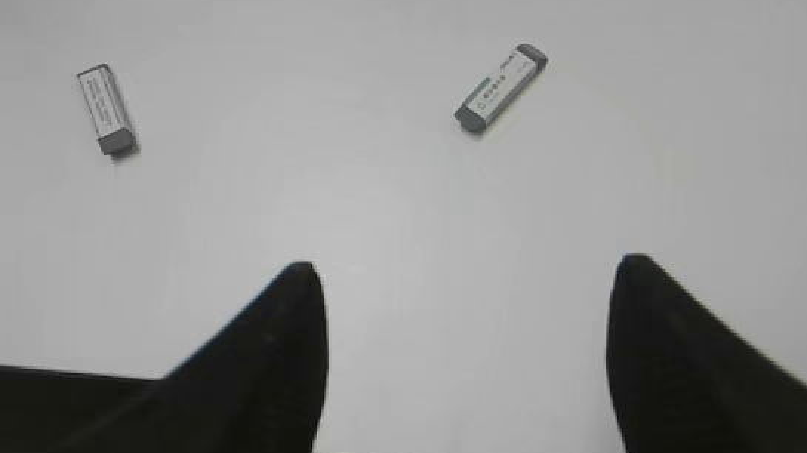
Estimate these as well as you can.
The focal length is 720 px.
The approach-axis offset between the TCP and the eraser @ (107, 108) is 269 mm.
I need to move sideways to line up with the eraser @ (107, 108), and the move is 186 mm left.
